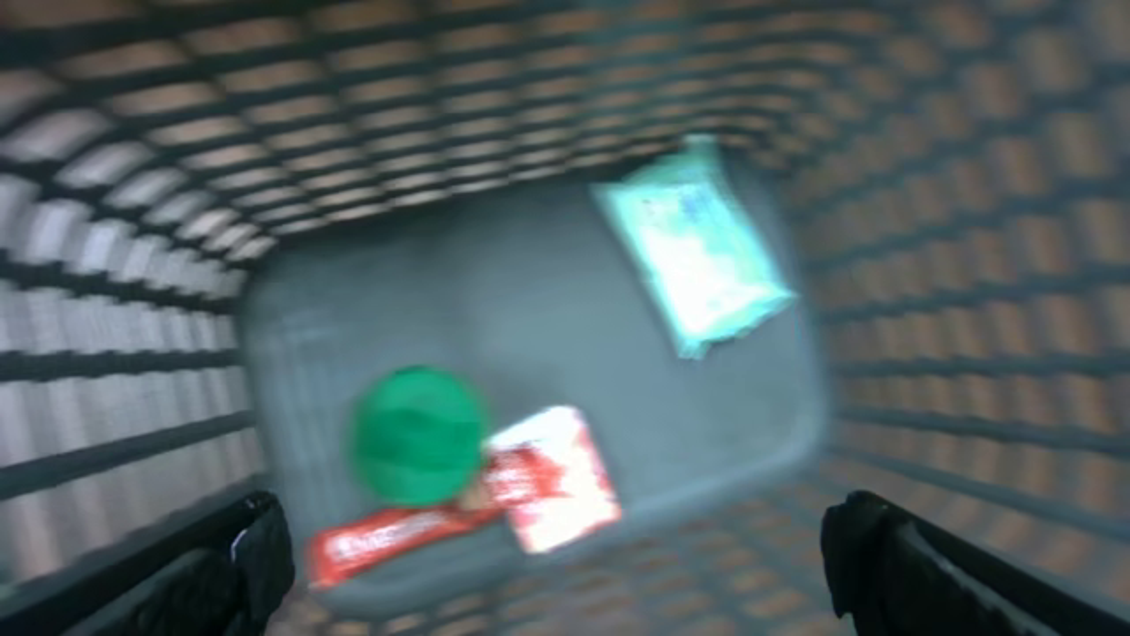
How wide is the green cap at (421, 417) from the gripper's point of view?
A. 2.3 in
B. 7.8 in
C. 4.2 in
A.
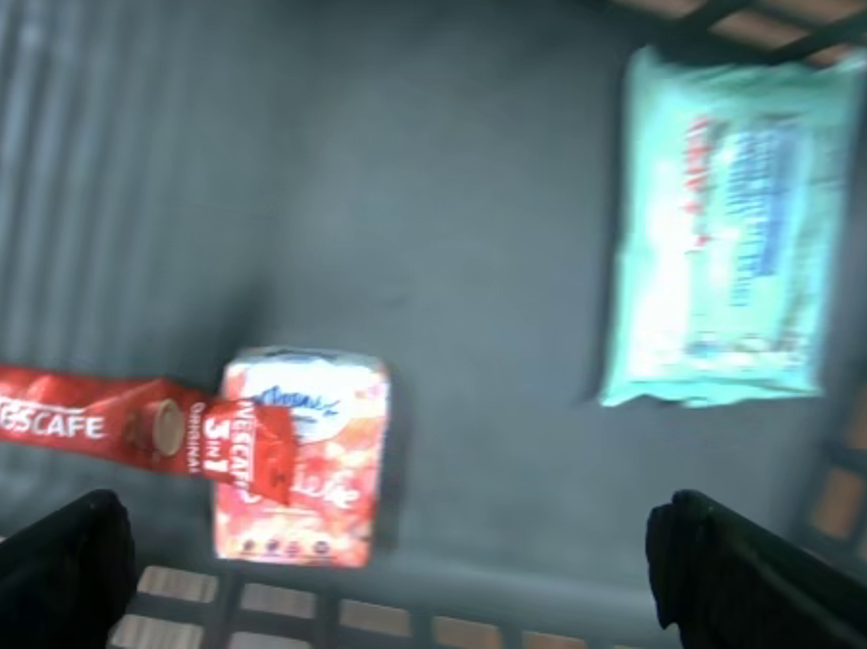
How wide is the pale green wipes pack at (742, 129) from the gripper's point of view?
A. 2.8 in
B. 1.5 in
A.
